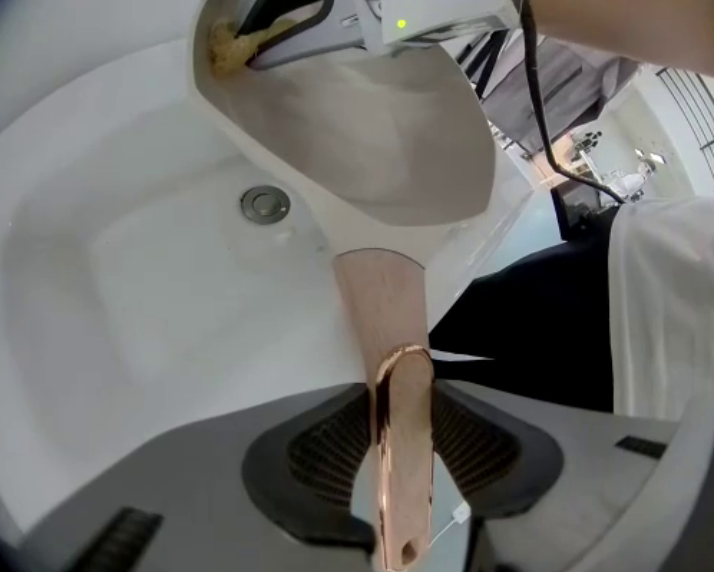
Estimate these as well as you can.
1. How much is the distance from pixel [274, 274] to the thin pan handle located at [400, 394]? Tell me briefly.
Looks like 0.173 m.
2. How far does the camera sit from pixel [274, 274]? Tell me briefly.
Roughly 0.220 m.
3. Pixel [472, 463] to pixel [207, 376], how far? Tell me briefly.
Approximately 0.220 m.
4. Give the depth of the thin pan handle located at [400, 394] relative to the camera. Tell me briefly.
Close to 0.097 m.
5. How far does pixel [469, 394] lie from the point of view of this shot? Tell me briefly.
Looks like 0.070 m.
6. between pixel [472, 463] and pixel [207, 376] which is further from camera
Answer in a sentence.
That's pixel [207, 376].
7. If I'm looking through this camera, how far away is pixel [340, 406]? Answer in a sentence.
I'd estimate 0.075 m.
